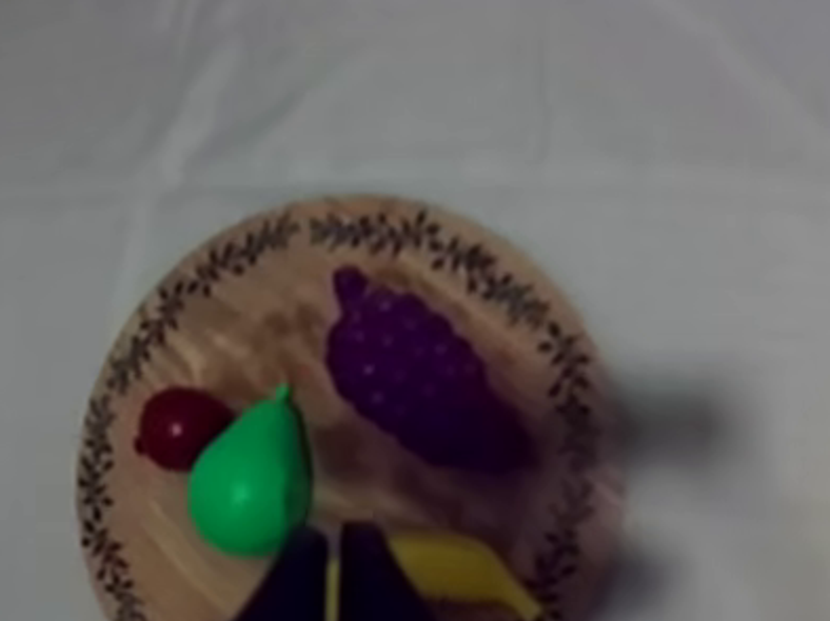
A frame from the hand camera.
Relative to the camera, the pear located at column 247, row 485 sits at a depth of 38.4 centimetres.
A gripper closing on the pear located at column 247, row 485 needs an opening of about 7.2 centimetres.
